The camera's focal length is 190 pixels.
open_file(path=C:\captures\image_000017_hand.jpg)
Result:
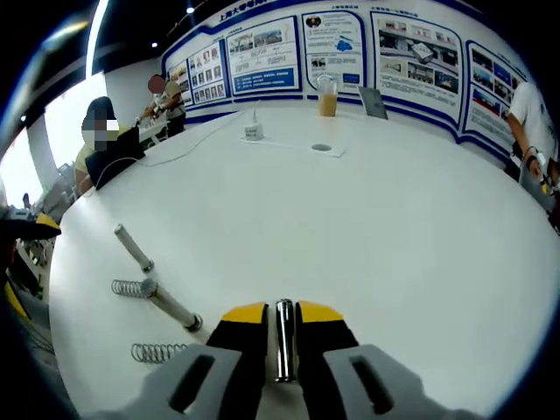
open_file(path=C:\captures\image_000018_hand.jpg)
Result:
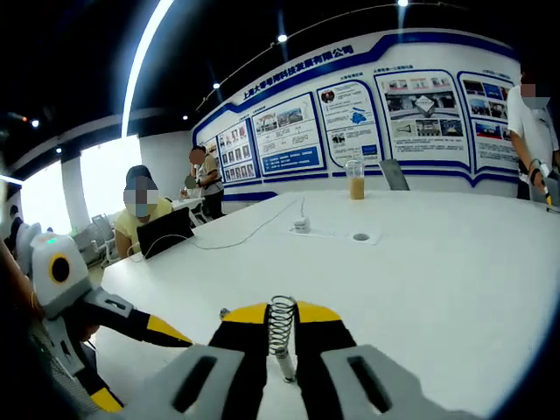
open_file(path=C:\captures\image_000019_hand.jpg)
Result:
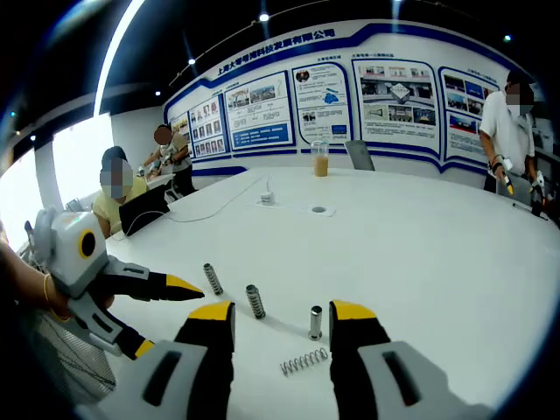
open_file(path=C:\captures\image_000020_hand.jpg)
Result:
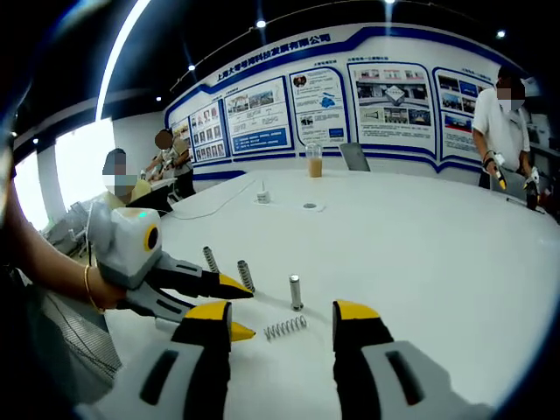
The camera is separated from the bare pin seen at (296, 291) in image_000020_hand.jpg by 21.2 centimetres.
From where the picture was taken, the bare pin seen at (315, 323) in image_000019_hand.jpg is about 16.8 centimetres away.
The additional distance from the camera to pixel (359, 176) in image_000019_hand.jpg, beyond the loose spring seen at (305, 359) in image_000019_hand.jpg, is 68.2 centimetres.
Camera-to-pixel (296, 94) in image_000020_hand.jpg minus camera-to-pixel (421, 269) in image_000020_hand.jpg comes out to 174.4 centimetres.
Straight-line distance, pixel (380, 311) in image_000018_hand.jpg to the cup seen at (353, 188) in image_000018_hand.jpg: 63.7 centimetres.
